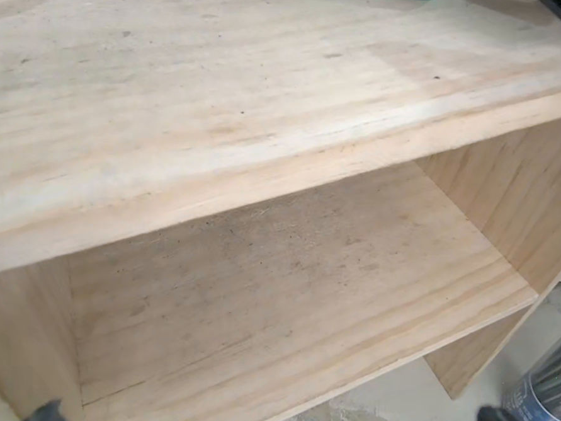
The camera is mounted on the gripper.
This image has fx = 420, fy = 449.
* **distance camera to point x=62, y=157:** 5 in
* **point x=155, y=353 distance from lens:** 12 in
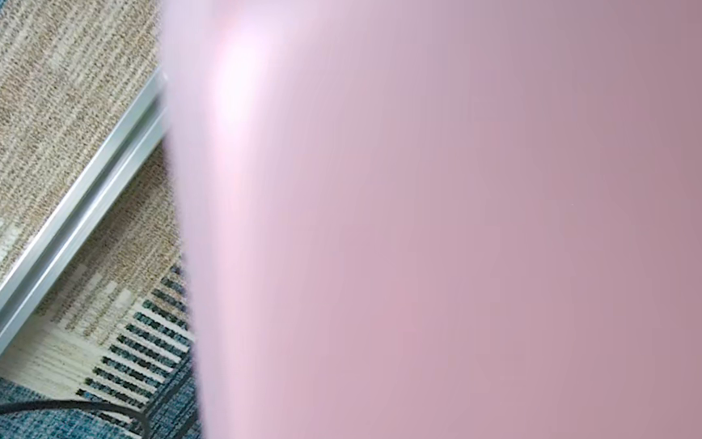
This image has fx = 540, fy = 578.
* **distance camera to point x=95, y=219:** 20 in
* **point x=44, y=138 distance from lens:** 20 in
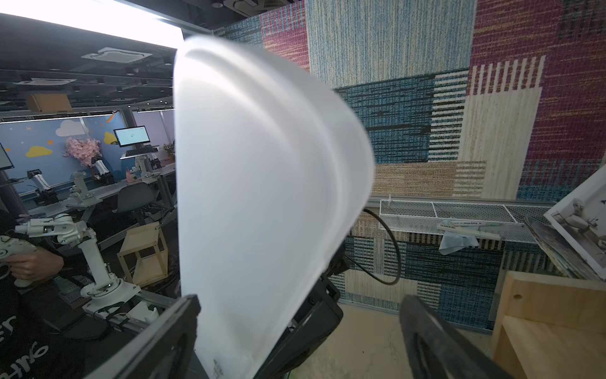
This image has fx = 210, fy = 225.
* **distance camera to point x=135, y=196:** 86 in
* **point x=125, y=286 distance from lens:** 37 in
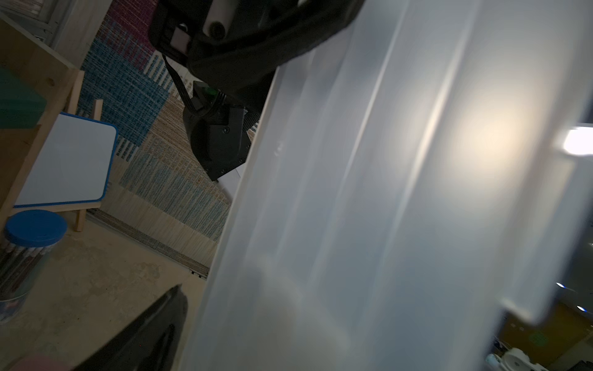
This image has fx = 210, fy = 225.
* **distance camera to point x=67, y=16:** 21 in
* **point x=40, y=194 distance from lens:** 18 in
